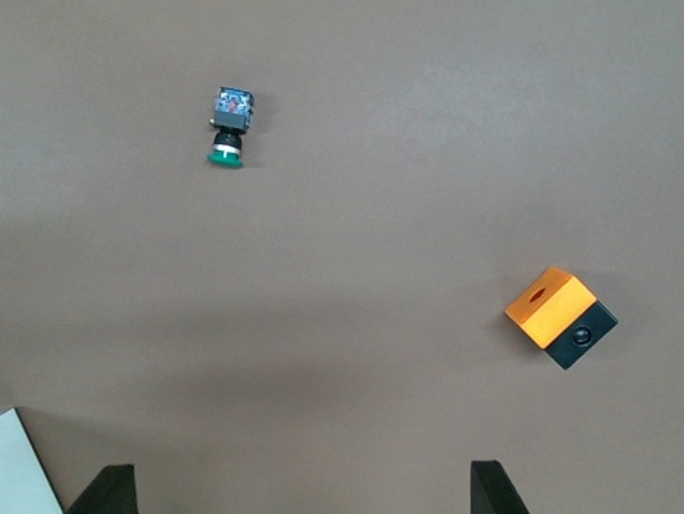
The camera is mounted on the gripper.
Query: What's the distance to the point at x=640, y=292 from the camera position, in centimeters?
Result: The range from the camera to the point at x=640, y=292 is 61.9 centimeters.
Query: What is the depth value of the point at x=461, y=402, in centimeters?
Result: Seen from the camera, the point at x=461, y=402 lies at a depth of 64.6 centimeters.
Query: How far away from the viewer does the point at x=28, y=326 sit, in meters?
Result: The depth of the point at x=28, y=326 is 0.666 meters.
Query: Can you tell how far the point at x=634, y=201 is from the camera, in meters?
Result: In camera coordinates, the point at x=634, y=201 has a depth of 0.608 meters.
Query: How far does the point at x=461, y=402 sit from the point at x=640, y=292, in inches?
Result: As the crow flies, the point at x=640, y=292 to the point at x=461, y=402 is 9.1 inches.
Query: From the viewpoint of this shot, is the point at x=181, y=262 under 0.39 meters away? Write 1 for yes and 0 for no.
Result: 0
